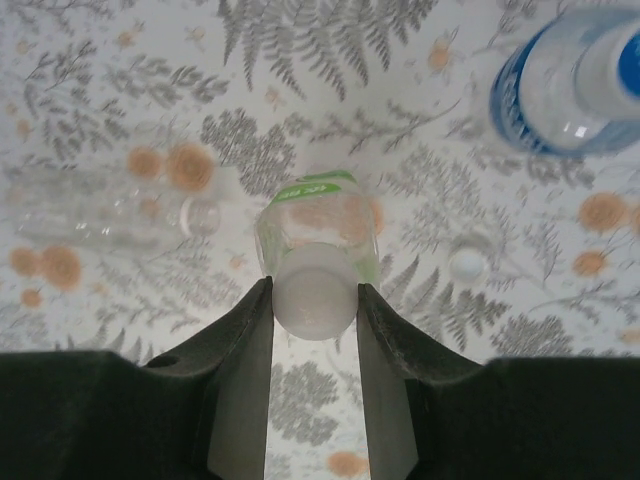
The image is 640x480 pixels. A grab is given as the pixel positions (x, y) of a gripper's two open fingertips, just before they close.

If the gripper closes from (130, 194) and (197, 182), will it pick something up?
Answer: No

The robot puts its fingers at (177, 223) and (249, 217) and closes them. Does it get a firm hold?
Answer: Yes

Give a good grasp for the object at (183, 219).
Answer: [[207, 168], [211, 256]]

